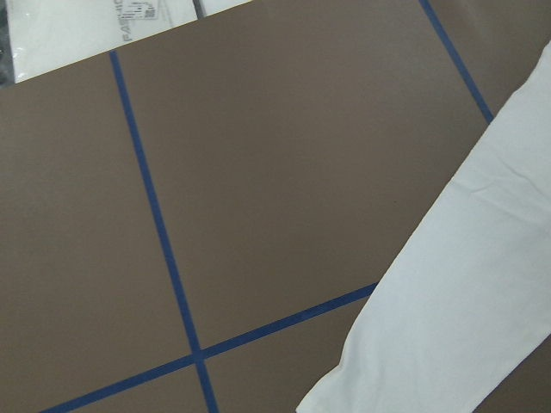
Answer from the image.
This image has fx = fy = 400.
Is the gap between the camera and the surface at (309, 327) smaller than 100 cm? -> yes
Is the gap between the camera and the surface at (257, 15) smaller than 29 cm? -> no
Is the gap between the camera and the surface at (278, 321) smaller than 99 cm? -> yes
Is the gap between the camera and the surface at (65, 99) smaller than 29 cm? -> no
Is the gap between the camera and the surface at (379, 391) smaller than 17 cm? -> no
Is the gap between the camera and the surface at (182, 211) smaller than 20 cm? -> no
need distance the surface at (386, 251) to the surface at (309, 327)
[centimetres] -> 11.6
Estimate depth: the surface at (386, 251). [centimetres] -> 43.5
